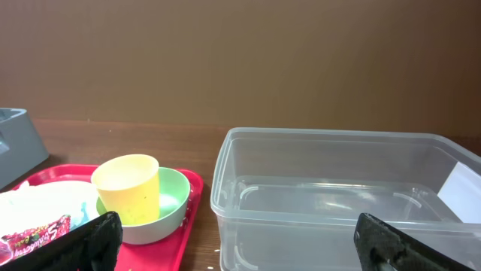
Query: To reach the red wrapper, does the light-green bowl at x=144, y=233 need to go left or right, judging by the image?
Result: Left
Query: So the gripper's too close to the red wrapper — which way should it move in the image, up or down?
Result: Up
